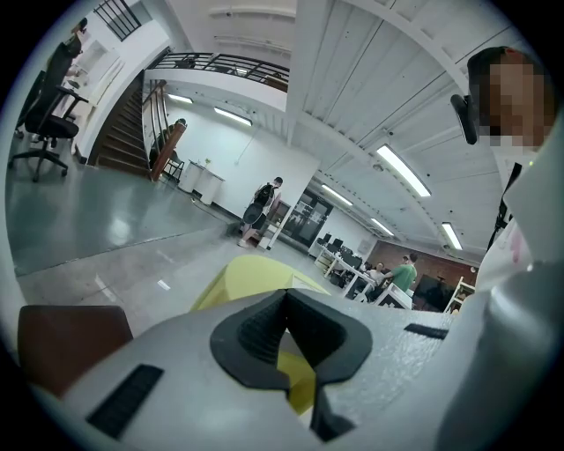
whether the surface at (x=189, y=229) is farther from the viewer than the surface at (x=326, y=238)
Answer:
no
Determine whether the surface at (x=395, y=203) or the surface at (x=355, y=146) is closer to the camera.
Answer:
surface at (x=355, y=146)
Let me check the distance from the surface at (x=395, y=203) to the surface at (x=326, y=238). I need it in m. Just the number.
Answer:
2.40
